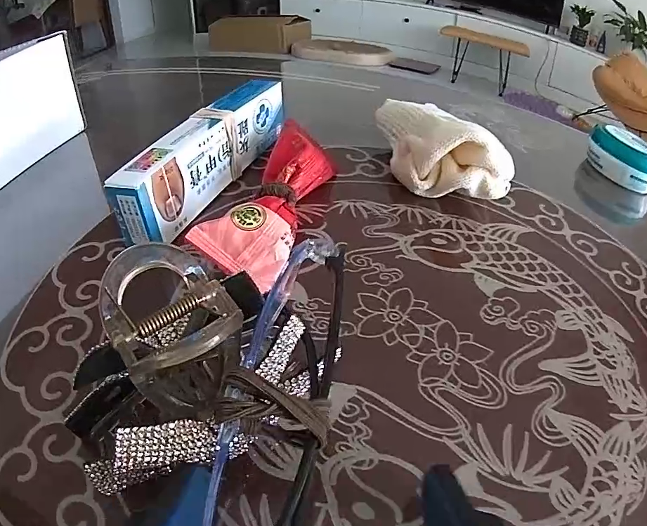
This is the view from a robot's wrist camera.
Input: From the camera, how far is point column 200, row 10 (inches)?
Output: Roughly 120.5 inches.
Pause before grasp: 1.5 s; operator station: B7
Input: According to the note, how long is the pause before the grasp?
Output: 1.5 s
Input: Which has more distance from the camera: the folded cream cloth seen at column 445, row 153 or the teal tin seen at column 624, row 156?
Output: The farther one is the teal tin.
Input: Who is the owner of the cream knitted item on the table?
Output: The photo cannot show this.
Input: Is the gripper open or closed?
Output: The gripper appears to be open, with its dark tips apart at the bottom edge.
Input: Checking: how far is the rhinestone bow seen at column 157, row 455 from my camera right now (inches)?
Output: Estimated at 4.0 inches.
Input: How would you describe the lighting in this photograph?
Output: The scene is well lit, with light reflecting off the glossy tabletop.
